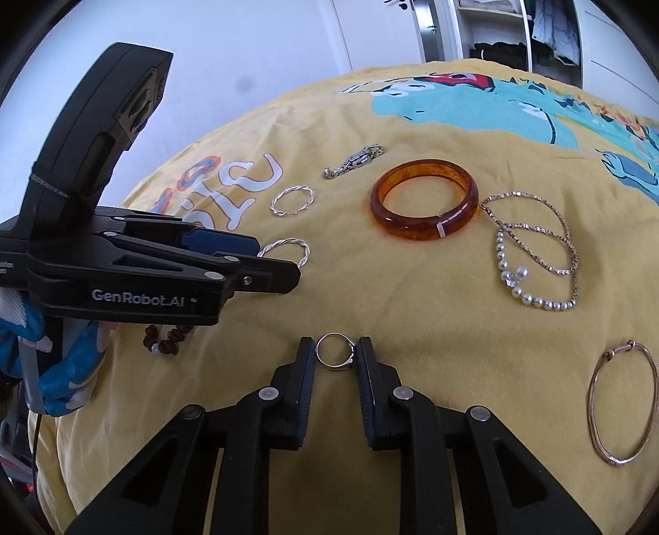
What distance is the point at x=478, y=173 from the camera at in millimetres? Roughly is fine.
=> 158 mm
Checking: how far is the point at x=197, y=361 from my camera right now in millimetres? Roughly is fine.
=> 121 mm
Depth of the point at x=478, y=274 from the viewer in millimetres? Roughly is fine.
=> 115 mm
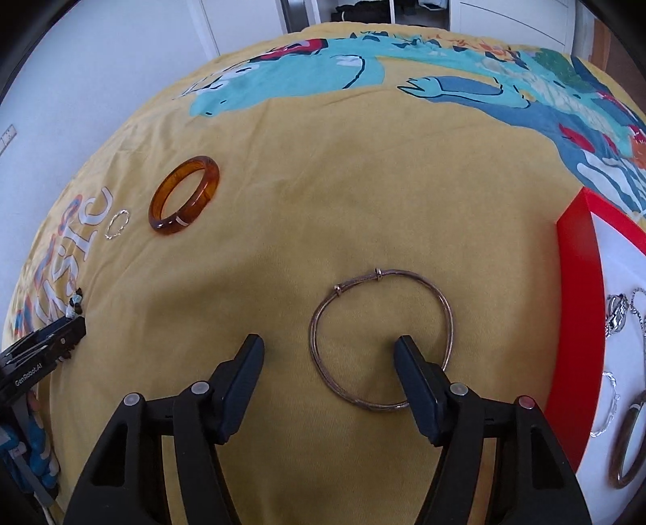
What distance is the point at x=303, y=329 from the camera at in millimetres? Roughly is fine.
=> 113 mm
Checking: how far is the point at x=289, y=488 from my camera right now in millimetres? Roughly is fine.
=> 80 mm
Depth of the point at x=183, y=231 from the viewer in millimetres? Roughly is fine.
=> 155 mm
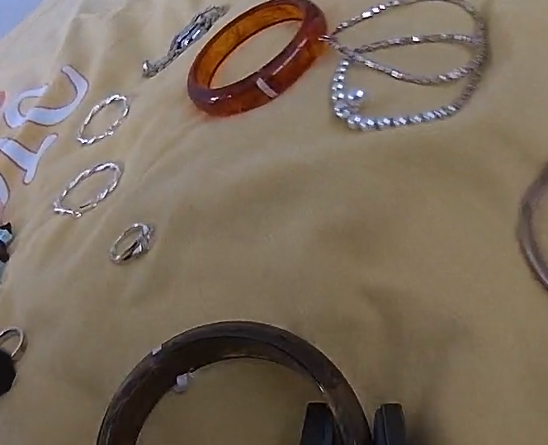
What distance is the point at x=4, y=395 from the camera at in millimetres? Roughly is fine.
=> 169 mm
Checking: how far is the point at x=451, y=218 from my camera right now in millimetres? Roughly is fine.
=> 137 mm
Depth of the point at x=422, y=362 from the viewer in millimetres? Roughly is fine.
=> 114 mm
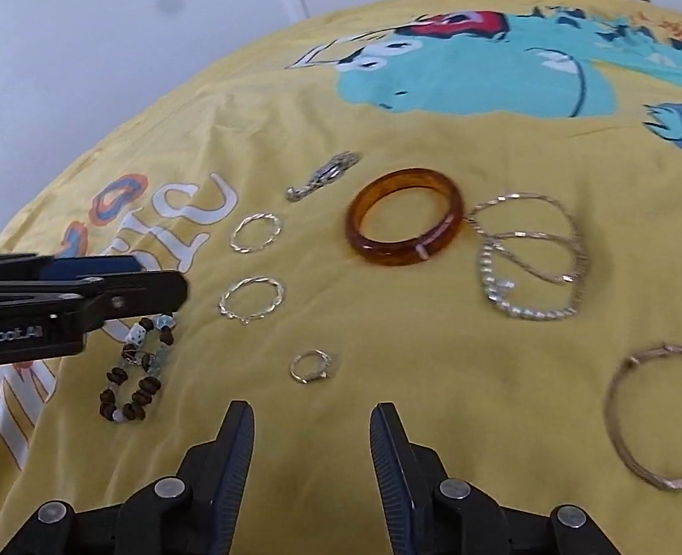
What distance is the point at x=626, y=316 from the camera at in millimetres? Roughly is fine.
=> 156 mm
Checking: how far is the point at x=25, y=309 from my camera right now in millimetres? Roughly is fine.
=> 91 mm
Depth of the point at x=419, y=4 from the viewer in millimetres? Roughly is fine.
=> 766 mm
